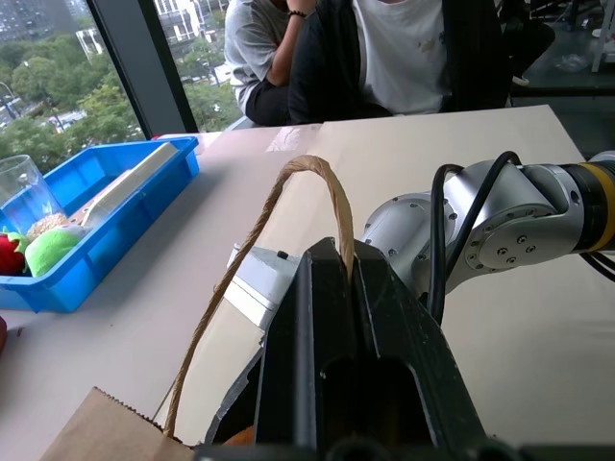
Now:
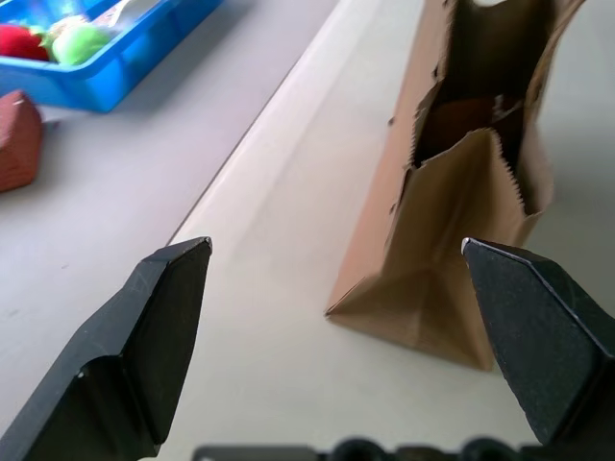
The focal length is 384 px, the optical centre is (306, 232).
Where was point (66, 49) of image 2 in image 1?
[35, 257]
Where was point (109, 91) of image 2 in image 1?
[74, 291]
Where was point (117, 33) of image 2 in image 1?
[86, 232]
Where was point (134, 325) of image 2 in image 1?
on the gripper
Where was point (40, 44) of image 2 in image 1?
[16, 249]
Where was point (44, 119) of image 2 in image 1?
[9, 326]
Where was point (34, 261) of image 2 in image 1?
out of view
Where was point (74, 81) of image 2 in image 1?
[38, 291]
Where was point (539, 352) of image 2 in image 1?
on the gripper
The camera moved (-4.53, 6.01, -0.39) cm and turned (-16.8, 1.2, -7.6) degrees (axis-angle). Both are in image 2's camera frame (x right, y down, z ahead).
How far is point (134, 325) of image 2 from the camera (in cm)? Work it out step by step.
Match in image 1: it moves with the camera, so can't triangulate
Depth: about 6.3 cm
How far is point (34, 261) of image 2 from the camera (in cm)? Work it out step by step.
Match in image 1: out of view, so can't triangulate
Depth: about 29.5 cm
